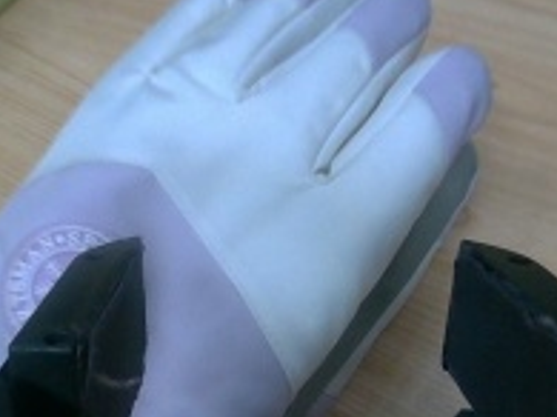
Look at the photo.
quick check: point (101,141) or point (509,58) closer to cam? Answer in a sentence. Looking at point (101,141) and point (509,58), the camera sits closer to point (101,141).
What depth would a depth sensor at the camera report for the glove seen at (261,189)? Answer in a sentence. From the viewpoint of this photo, the glove seen at (261,189) is 13.2 centimeters away.
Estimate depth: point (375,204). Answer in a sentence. The depth of point (375,204) is 12.8 centimeters.
